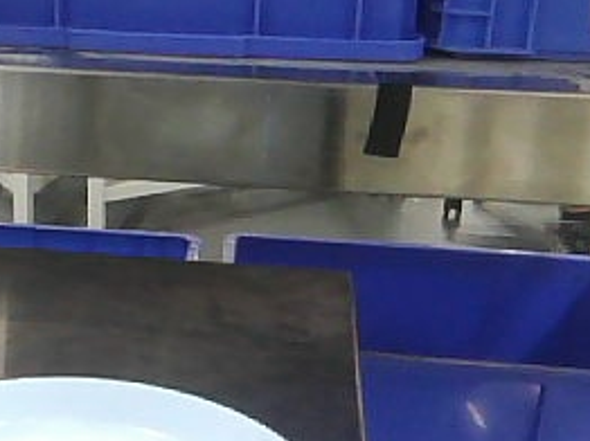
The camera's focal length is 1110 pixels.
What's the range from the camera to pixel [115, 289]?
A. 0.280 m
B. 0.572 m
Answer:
B
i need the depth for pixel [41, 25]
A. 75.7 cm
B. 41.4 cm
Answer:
A
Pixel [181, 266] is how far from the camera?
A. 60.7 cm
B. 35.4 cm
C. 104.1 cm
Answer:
A
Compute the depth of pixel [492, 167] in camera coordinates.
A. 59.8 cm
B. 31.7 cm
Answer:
A
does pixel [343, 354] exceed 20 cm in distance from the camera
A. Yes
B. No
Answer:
A
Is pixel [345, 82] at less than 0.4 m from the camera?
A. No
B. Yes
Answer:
A
